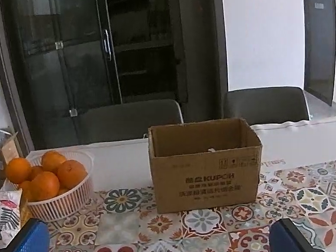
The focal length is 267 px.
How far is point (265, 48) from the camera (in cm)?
160.7
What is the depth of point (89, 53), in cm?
170.8
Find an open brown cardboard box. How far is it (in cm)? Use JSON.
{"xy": [204, 164], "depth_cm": 53.4}
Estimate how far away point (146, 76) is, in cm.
291.8
